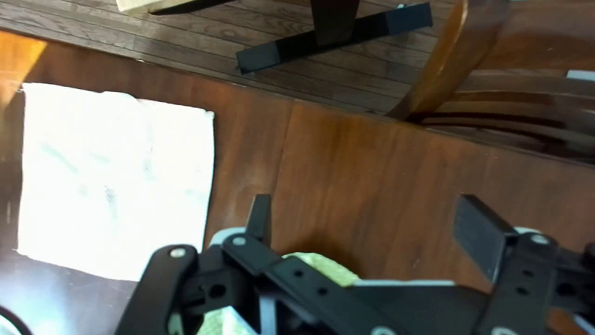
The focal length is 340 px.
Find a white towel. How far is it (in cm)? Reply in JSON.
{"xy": [118, 150], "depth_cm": 49.5}
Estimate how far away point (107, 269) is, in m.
0.53
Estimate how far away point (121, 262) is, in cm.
52.3
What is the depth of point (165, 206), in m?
0.50
